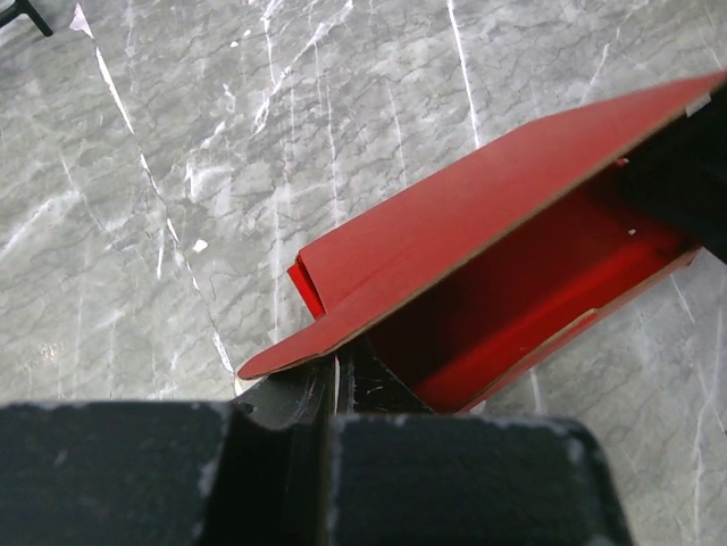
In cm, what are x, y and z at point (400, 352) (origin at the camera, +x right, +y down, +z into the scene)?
(1.5, 3.0, 17.6)

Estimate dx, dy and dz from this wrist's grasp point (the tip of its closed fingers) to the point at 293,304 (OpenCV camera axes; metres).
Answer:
(-0.024, -0.005, 0.048)

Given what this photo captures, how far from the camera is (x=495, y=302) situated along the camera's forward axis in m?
0.175

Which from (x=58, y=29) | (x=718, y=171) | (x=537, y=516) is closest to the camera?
(x=537, y=516)

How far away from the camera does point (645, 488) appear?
6.84 inches

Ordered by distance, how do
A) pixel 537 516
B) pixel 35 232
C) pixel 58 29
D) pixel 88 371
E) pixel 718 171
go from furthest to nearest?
pixel 58 29, pixel 35 232, pixel 88 371, pixel 718 171, pixel 537 516

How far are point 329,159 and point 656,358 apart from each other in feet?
0.571

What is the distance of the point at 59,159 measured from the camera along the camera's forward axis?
0.725ft

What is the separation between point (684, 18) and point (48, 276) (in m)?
0.365

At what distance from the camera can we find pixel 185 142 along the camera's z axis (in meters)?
0.225

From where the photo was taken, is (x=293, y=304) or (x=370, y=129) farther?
(x=370, y=129)

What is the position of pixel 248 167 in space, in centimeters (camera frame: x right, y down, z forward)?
(-5.6, -5.4, 22.0)

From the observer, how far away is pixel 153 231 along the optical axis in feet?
0.683

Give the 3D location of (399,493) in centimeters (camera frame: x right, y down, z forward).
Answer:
(0.3, 1.5, 3.0)

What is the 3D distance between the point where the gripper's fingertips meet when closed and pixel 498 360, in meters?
0.062

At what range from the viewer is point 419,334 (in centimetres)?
17.7

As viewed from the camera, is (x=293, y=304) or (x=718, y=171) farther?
(x=293, y=304)

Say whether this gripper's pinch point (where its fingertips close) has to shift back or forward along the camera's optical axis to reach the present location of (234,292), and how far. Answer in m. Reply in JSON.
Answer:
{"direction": "forward", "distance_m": 0.050}

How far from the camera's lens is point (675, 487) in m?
0.174

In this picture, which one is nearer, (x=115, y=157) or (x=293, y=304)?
(x=293, y=304)

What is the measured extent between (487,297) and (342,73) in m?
0.147

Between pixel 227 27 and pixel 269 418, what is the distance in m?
0.250

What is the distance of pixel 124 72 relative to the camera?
23.9 centimetres

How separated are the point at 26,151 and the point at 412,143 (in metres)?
0.195

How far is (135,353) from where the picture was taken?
0.190 meters

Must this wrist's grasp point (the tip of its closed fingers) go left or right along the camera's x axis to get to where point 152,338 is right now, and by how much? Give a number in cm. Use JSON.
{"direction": "left", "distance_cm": 8.5}
